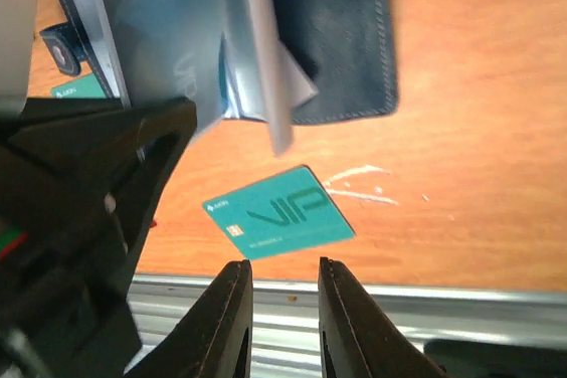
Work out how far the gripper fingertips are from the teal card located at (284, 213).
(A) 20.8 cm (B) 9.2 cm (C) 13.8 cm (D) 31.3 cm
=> (C)
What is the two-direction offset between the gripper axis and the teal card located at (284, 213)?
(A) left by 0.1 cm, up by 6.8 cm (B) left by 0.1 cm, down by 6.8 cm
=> (B)
